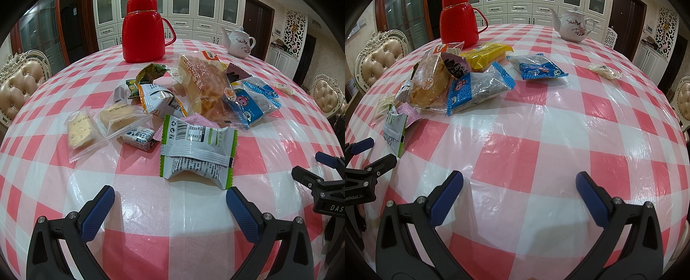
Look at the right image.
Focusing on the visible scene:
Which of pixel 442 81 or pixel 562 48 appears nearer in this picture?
pixel 442 81

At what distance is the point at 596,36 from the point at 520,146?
7.647 ft

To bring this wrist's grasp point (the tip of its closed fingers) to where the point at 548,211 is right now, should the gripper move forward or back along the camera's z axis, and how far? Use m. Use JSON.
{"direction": "back", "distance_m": 0.034}

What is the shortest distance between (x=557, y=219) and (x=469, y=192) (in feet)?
0.263

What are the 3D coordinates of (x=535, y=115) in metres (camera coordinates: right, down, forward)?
(0.019, -0.022, 0.159)

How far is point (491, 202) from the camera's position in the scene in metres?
0.100

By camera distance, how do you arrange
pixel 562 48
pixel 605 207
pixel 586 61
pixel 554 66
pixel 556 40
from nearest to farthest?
pixel 605 207, pixel 554 66, pixel 586 61, pixel 562 48, pixel 556 40

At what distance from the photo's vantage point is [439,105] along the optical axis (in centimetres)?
17.2

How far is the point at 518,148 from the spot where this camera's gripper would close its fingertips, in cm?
2.3

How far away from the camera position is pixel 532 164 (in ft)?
0.399

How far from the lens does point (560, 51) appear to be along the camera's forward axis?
31.1 cm

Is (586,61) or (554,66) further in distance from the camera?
(586,61)

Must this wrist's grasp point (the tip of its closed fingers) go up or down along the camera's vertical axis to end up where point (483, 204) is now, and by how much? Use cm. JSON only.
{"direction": "down", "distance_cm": 2.4}

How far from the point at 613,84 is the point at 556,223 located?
0.286m

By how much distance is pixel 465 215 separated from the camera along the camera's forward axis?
0.301 feet

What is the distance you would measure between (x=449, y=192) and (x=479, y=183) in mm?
35

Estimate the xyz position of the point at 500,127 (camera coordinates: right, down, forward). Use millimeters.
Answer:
(-21, -8, 148)

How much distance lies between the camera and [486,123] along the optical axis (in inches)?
5.94

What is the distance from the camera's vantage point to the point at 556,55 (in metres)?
0.288

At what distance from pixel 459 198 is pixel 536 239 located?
75mm

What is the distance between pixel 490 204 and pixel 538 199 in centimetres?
4.1

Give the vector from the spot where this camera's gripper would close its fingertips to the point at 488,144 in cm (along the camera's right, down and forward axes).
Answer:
(-3.3, -2.6, 0.6)

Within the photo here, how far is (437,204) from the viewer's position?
0.062 m

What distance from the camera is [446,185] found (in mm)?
79

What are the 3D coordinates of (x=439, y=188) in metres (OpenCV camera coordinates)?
(-0.056, 0.038, 0.075)

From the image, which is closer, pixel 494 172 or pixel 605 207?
pixel 605 207

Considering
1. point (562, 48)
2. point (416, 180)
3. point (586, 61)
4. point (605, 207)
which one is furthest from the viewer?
point (562, 48)
